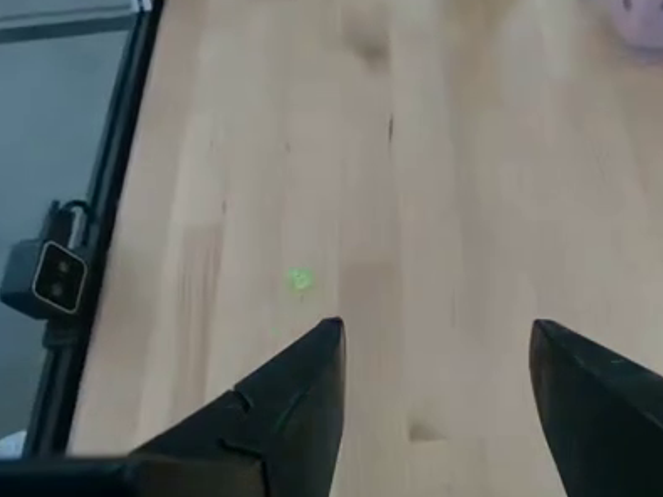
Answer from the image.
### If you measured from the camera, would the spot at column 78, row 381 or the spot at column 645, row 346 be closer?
spot at column 645, row 346

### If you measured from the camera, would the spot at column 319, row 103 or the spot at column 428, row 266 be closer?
spot at column 428, row 266

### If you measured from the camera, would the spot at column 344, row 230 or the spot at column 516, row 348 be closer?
spot at column 516, row 348

